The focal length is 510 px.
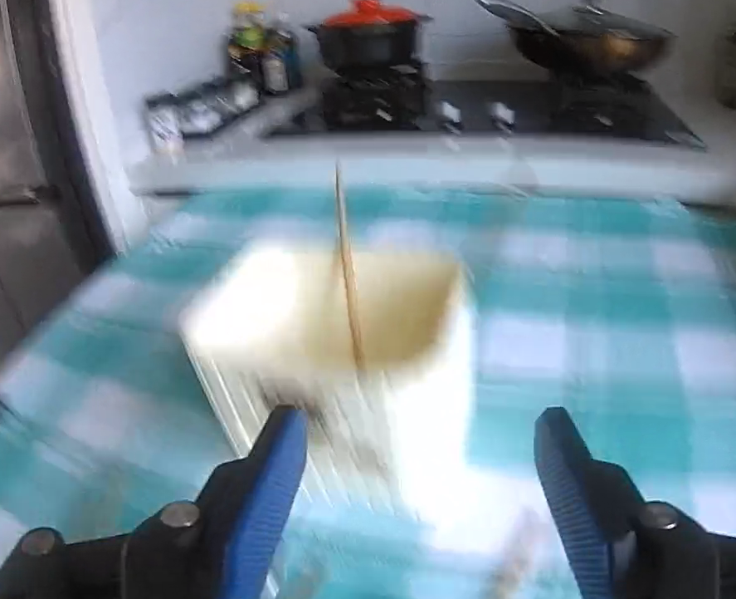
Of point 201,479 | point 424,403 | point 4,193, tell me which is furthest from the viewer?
point 4,193

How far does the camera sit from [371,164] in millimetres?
722

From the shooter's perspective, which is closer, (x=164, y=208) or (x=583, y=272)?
(x=583, y=272)

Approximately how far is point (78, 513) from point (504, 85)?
1040 millimetres

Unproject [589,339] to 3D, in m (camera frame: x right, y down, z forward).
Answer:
(0.194, 0.037, 0.421)

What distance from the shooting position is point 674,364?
0.376m

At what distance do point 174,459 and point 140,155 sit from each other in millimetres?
701

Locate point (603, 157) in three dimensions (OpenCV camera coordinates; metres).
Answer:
(0.320, -0.194, 0.628)

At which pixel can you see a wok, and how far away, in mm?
(586, 42), 677 mm

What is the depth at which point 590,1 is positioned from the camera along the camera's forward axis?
73.1 cm

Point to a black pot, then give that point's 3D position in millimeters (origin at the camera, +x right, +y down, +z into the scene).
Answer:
(374,38), at (4, -469, 840)

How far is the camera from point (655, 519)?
7.0 centimetres

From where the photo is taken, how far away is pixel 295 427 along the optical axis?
4.56 inches

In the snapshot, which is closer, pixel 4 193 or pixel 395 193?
pixel 395 193

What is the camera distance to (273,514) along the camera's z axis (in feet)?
0.311

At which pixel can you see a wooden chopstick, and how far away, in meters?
[349, 279], 0.347 meters

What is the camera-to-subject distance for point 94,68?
721 millimetres

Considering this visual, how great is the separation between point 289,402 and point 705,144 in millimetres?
732

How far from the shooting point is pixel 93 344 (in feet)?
1.668

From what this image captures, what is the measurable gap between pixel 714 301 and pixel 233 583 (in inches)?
20.34
